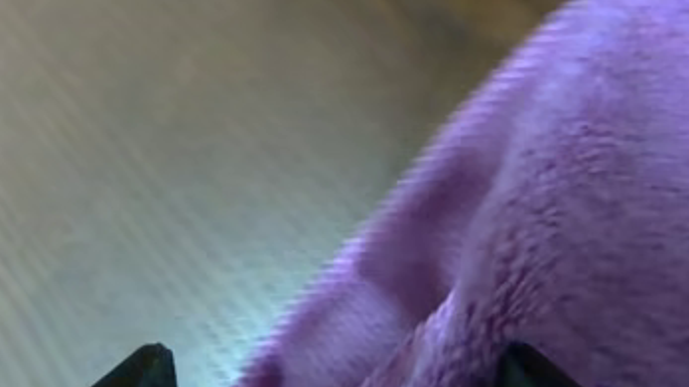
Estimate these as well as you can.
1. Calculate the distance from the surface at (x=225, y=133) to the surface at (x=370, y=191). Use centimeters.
4.4 centimeters
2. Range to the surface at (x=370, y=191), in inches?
6.0 inches
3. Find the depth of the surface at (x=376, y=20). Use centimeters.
15.6 centimeters
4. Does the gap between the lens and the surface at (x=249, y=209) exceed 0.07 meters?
yes
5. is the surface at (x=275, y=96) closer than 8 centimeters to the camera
no
